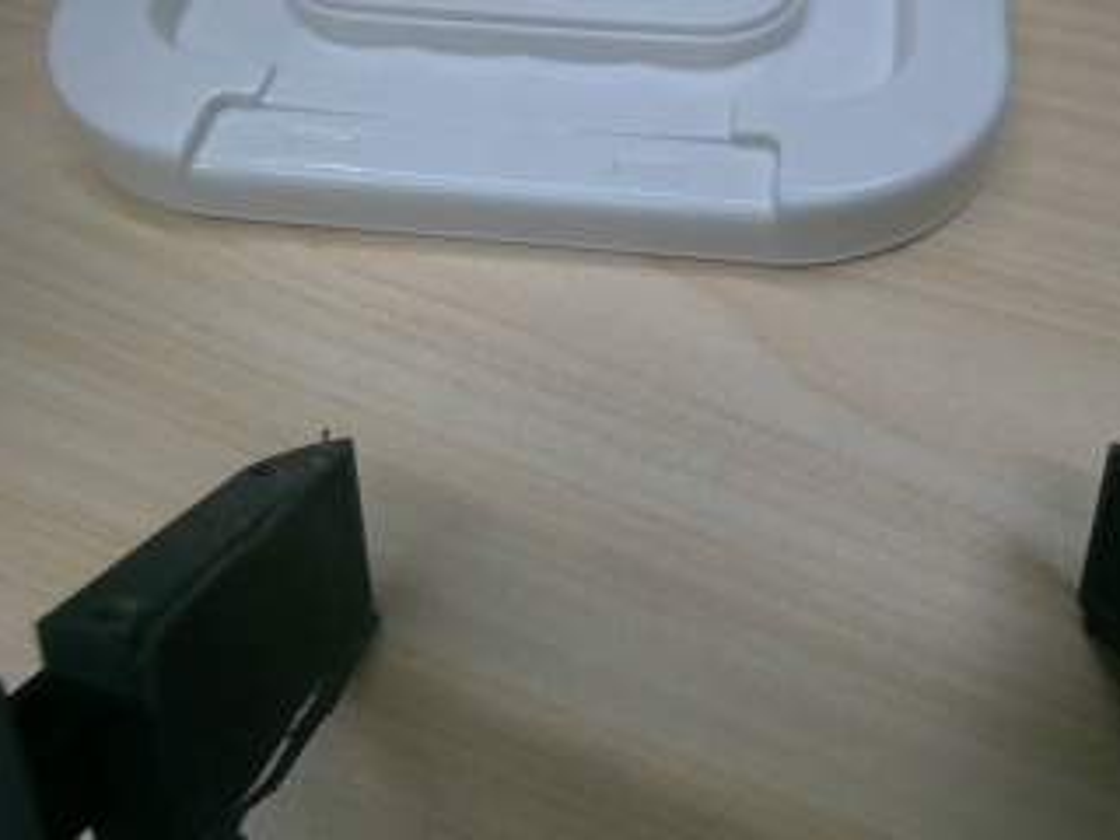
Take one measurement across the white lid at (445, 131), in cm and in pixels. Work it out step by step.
True size ~ 14.5 cm
Edges: (85, 131), (995, 131)
Apparent size = 995 - 85 = 910 px
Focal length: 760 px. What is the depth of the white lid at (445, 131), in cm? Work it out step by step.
Depth = focal length * true size / apparent size = 760 * 14.5 / 910 = 12.1 cm
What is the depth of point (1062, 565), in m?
0.100
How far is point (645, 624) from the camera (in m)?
0.097
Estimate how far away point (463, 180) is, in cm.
11.7
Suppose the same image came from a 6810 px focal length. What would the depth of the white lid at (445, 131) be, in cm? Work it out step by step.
Depth = focal length * true size / apparent size = 6810 * 14.5 / 910 = 108.5 cm
